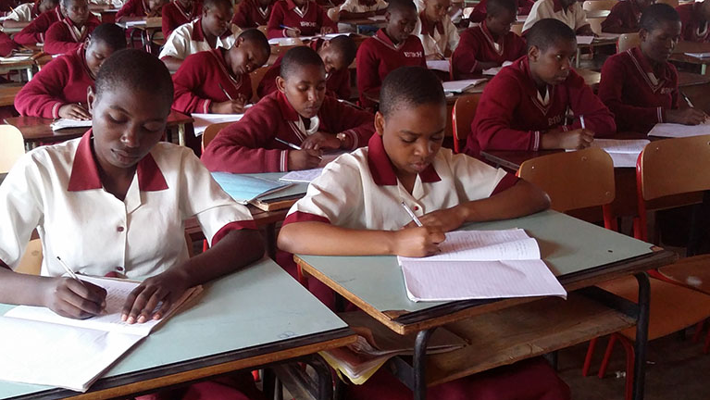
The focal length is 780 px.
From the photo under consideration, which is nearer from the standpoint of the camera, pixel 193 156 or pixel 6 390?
pixel 6 390

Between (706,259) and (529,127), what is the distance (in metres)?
0.82

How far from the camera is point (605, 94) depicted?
3362 mm

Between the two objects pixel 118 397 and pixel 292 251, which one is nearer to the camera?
pixel 118 397

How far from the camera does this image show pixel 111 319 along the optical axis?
1.30 metres

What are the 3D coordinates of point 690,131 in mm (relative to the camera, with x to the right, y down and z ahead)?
(1278, -263, 3035)

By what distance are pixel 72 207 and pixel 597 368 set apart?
5.68 ft

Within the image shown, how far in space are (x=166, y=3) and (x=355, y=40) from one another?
9.25 feet

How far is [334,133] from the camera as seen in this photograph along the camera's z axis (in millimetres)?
2878

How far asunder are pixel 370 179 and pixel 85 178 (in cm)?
64

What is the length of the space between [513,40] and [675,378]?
291cm

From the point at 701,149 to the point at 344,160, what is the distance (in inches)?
49.3

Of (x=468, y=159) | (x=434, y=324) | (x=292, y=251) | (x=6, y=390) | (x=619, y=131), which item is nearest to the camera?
(x=6, y=390)

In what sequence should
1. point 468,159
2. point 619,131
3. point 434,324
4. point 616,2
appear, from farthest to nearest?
point 616,2, point 619,131, point 468,159, point 434,324

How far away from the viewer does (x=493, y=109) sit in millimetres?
2874

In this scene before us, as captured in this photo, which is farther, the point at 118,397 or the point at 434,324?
the point at 434,324

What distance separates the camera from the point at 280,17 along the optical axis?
7.19m

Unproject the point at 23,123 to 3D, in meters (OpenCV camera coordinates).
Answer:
(-1.39, -0.32, 3.23)

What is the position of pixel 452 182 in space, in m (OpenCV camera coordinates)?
(0.24, -0.04, 1.93)

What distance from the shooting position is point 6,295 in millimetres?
1374

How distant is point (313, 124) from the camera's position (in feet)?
9.11

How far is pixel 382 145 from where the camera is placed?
1.89 metres

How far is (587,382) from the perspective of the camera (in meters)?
2.45
